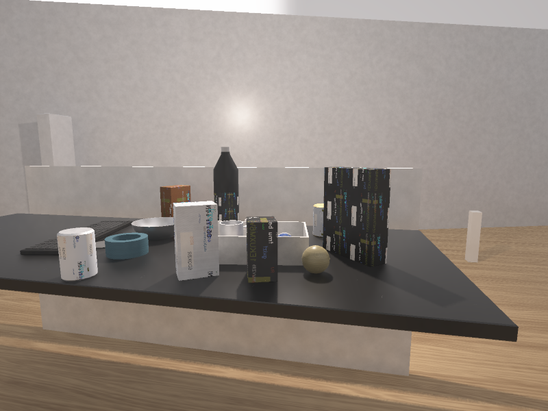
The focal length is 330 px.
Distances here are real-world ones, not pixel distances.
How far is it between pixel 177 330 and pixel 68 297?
634 mm

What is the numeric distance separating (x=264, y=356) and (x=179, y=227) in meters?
1.065

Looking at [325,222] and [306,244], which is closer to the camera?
[306,244]

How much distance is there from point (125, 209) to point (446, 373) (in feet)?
5.369

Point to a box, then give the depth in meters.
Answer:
(357, 213), 0.861 meters

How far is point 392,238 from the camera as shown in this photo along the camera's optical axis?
44.19 inches

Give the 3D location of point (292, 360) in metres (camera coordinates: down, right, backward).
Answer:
(0.717, 0.084, -1.517)

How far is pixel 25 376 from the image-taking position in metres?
1.412

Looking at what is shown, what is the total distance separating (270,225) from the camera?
71.6 centimetres

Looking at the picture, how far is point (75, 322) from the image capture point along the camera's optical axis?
1745 mm

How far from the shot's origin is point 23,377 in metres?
1.404

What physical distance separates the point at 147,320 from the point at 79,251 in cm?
105.6

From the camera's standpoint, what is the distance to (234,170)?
113.5 centimetres

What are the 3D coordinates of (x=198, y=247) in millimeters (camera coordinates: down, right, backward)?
(96, -171, -747)

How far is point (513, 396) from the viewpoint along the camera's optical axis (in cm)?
129.1

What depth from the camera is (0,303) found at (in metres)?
2.110

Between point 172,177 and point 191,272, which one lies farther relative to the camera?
point 172,177

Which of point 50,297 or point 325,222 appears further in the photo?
point 50,297
